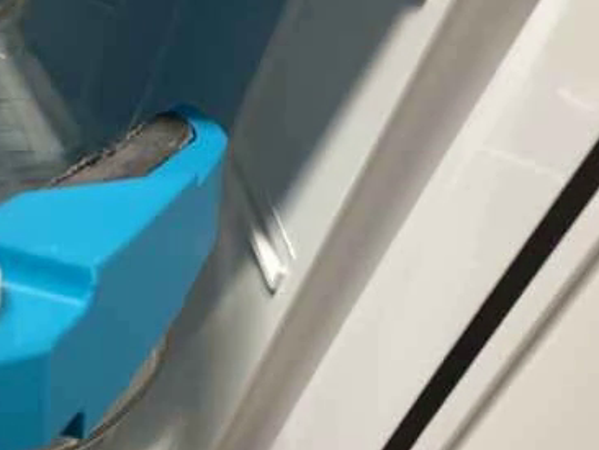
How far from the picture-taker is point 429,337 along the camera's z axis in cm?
16.9

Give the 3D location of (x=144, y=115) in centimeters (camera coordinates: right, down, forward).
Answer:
(-7.8, -5.5, 35.7)

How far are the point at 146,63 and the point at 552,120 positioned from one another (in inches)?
9.77

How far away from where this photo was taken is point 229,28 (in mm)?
271

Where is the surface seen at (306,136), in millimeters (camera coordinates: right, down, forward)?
(2, -25, 197)

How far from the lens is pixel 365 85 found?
17.5 centimetres

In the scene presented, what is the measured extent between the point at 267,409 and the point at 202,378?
0.106ft

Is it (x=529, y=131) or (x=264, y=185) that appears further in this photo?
(x=264, y=185)

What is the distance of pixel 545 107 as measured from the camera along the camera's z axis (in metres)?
0.146

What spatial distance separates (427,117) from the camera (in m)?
0.165

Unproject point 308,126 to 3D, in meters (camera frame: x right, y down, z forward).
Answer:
(0.003, -0.027, 0.197)

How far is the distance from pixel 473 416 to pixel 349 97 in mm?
83

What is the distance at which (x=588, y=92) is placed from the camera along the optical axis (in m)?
0.139

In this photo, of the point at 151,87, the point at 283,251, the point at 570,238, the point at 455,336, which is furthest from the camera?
the point at 151,87

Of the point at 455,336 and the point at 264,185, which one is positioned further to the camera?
the point at 264,185

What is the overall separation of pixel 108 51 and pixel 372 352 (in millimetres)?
226

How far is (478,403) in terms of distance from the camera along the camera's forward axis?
0.530 feet

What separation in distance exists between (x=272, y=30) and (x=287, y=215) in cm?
7.1

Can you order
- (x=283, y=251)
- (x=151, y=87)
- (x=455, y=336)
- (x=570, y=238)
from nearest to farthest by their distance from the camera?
(x=570, y=238) < (x=455, y=336) < (x=283, y=251) < (x=151, y=87)

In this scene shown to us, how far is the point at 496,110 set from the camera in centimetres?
15.5

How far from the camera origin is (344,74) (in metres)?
0.185

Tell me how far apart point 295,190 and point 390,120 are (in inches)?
1.69

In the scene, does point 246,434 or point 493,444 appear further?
point 246,434
